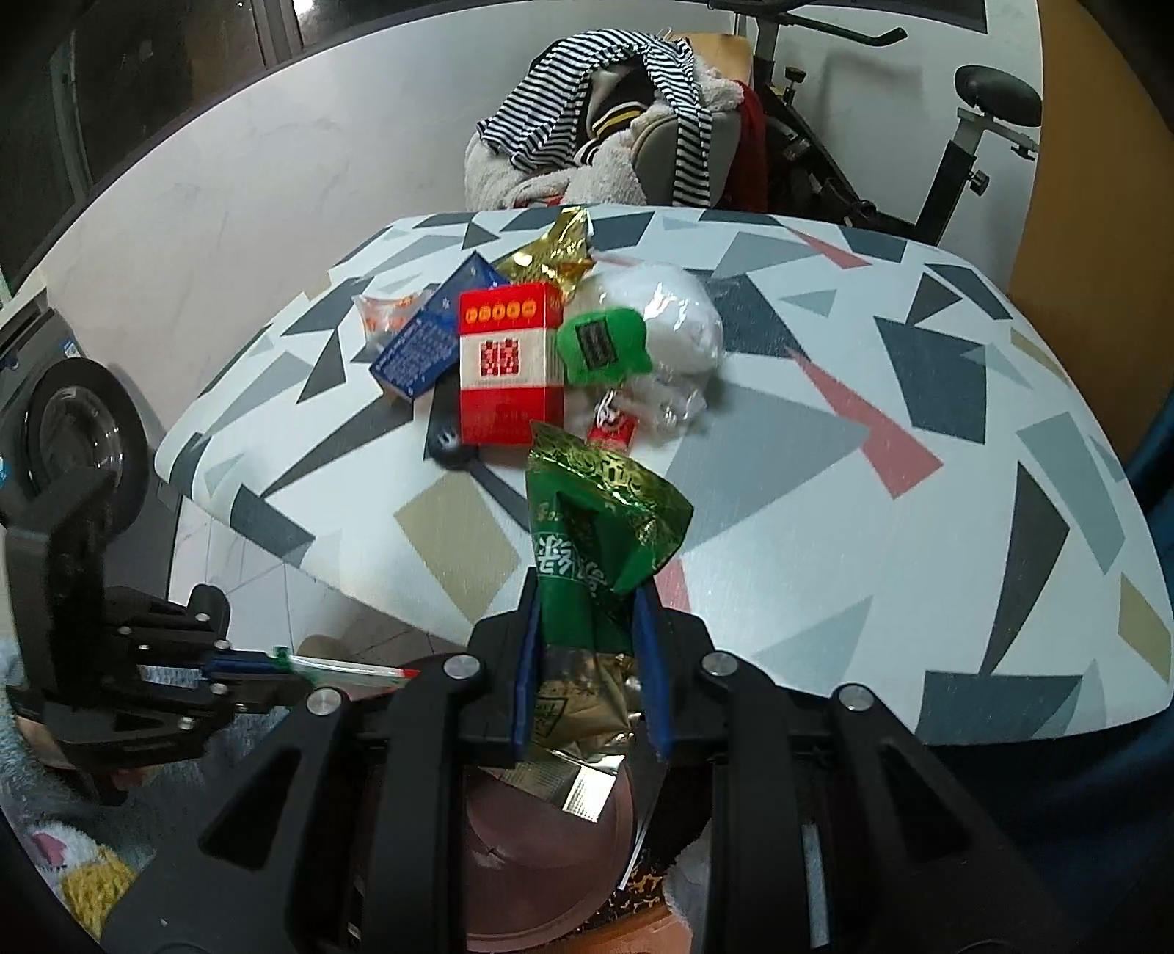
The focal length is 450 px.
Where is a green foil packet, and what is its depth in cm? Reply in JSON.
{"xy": [609, 521], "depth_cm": 10.9}
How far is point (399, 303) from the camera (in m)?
0.344
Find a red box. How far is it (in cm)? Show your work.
Position in the image: (511, 365)
Opposite edges: (510, 286), (512, 444)
Size in pixels = √((512 − 510)² + (444 − 286)²) = 158 px
Physical size ≈ 8.7 cm
Distance from the camera = focal length × physical size / size in pixels = 450 × 8.7 / 158 = 24.8 cm
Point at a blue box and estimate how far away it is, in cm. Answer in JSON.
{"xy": [425, 346], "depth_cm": 26.1}
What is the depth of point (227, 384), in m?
0.409
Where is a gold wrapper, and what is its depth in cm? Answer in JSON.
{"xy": [560, 260], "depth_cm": 25.4}
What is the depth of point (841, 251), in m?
0.407
